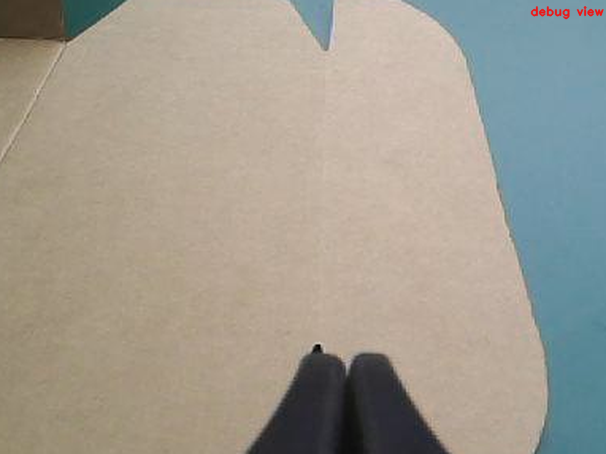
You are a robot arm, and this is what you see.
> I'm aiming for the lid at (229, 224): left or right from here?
left
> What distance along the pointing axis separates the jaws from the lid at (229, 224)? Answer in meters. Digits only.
0.270
